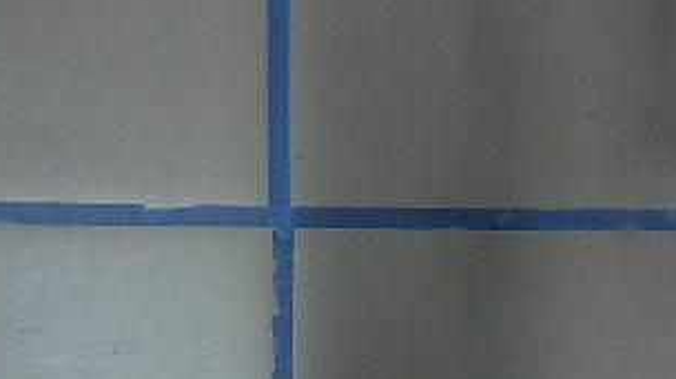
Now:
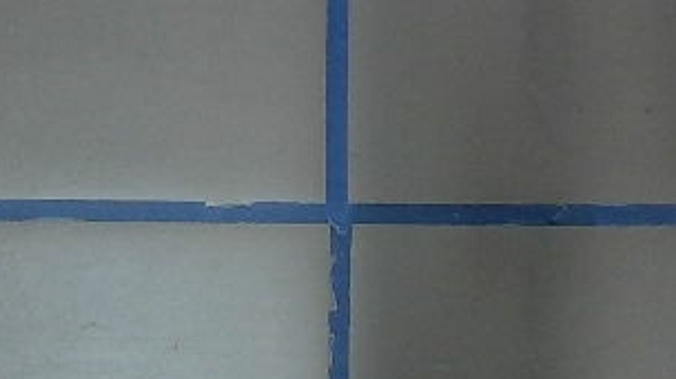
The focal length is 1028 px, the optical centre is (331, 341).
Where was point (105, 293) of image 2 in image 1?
[43, 297]
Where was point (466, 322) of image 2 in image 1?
[410, 326]
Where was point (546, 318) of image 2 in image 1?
[489, 322]
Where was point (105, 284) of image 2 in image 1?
[43, 288]
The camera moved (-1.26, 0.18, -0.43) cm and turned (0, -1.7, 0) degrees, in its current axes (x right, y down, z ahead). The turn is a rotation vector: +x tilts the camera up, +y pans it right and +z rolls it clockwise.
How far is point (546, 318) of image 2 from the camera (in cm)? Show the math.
Same point in image 1: (489, 322)
Lens distortion: small
Corrected for the turn = (489, 322) rotated by (0, 1.7, 0) degrees = (520, 322)
Parallax in x = 520 - 546 = -26 px
Pixels from centre = 520 - 331 = 189 px
Depth = (focal length × move right - pixels from centre × move ahead) / parallax = (1028 × (-1.26) - 189 × (-0.43)) / (-26) = (-1295.28 - (-81.27)) / (-26) = -1214.01 / (-26) = 46.7 cm
